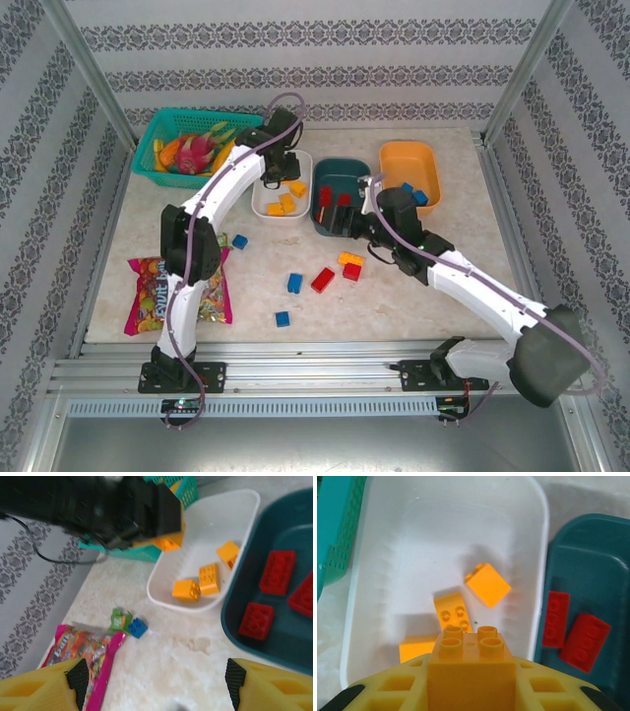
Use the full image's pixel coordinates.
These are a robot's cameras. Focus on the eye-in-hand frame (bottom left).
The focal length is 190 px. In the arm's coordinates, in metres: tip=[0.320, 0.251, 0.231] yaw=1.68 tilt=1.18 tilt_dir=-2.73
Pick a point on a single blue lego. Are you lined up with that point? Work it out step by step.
Single blue lego: at (138, 627)
Where the gripper would land if lowered straight down: (260, 708)
Error right in the picture: about -0.185 m
Error up in the picture: about 0.157 m
Picture right, in the arm's axes = (cos(yaw), sin(yaw)) = (cos(1.68), sin(1.68)) = (-0.109, 0.994)
Picture up, in the arm's axes = (-sin(yaw), cos(yaw)) = (-0.994, -0.109)
Move = error right * picture right + error up * picture up = -0.185 * (-0.109, 0.994) + 0.157 * (-0.994, -0.109) = (-0.136, -0.201) m
Goal = tip + move = (0.320, 0.251) + (-0.136, -0.201) = (0.184, 0.050) m
Length of the move = sqrt((-0.136)^2 + (-0.201)^2) = 0.243 m
Lined up (within 0.02 m)? 0.243 >= 0.02, so no
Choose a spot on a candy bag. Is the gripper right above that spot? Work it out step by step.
Candy bag: at (83, 653)
Where the gripper would land if lowered straight down: (260, 708)
Error right in the picture: about -0.333 m
Error up in the picture: about 0.129 m
Picture right, in the arm's axes = (cos(yaw), sin(yaw)) = (cos(1.68), sin(1.68)) = (-0.109, 0.994)
Picture up, in the arm's axes = (-sin(yaw), cos(yaw)) = (-0.994, -0.109)
Move = error right * picture right + error up * picture up = -0.333 * (-0.109, 0.994) + 0.129 * (-0.994, -0.109) = (-0.092, -0.345) m
Goal = tip + move = (0.320, 0.251) + (-0.092, -0.345) = (0.228, -0.094) m
Length of the move = sqrt((-0.092)^2 + (-0.345)^2) = 0.357 m
Lined up (within 0.02 m)? 0.357 >= 0.02, so no
